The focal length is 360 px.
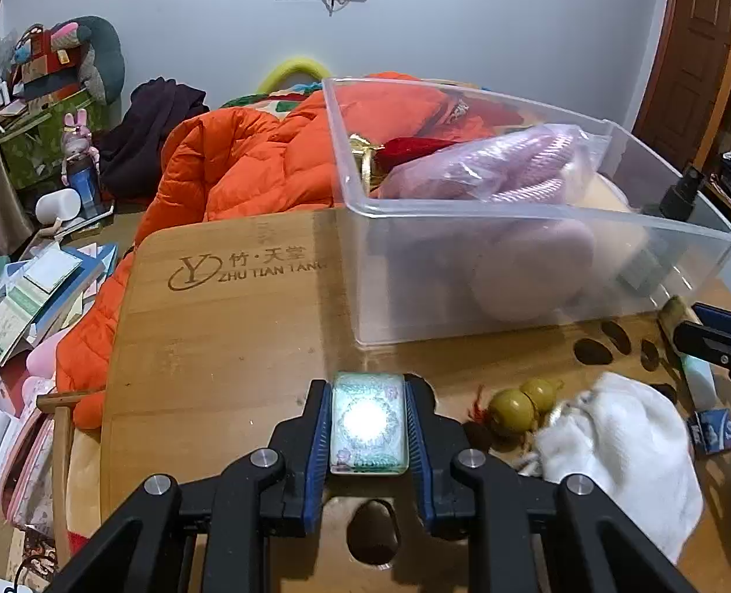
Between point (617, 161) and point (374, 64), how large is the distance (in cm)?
160.1

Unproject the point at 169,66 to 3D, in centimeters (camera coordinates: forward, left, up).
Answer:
(123.1, 91.9, 108.0)

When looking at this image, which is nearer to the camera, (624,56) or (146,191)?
(146,191)

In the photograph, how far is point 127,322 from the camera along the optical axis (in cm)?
15.0

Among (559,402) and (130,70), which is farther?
(130,70)

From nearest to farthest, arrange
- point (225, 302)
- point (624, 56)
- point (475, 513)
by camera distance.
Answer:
point (475, 513) < point (225, 302) < point (624, 56)

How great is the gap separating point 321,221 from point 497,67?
6.313 ft

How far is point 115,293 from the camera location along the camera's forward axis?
34.9 cm

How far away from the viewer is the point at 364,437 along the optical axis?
0.338 ft

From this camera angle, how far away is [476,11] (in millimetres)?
1298

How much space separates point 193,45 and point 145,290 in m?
1.69

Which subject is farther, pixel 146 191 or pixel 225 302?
pixel 146 191

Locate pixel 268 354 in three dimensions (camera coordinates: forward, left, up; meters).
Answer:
(0.148, 0.042, -0.025)

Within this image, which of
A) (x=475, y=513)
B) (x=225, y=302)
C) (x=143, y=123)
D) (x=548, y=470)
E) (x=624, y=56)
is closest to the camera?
(x=475, y=513)

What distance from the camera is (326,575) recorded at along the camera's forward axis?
91 millimetres

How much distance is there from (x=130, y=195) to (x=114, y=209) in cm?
6.5

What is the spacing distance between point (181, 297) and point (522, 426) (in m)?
0.17

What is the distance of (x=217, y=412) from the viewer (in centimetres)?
12.7

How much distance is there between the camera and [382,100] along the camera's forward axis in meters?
0.21

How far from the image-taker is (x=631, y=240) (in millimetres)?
124

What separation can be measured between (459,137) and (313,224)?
0.13 metres

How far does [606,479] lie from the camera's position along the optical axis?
7.7 cm

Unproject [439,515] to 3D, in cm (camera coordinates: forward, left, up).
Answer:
(6.1, -1.5, -4.4)
